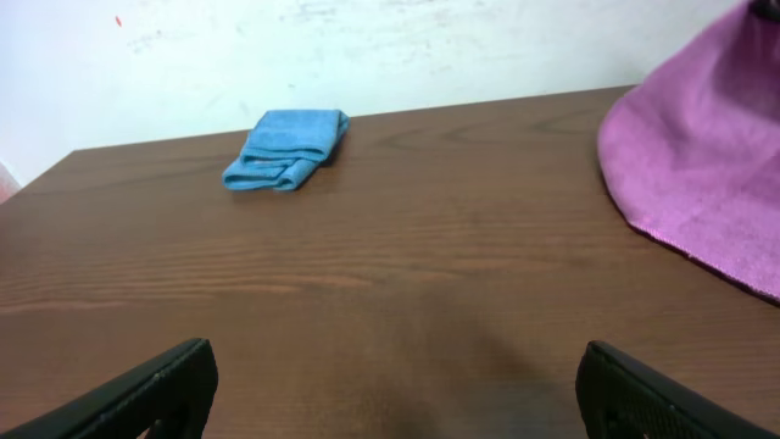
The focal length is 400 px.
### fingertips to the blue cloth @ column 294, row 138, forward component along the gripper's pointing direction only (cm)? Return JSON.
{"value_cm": 41.0}

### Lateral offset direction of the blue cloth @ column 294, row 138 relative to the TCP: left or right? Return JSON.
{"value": "left"}

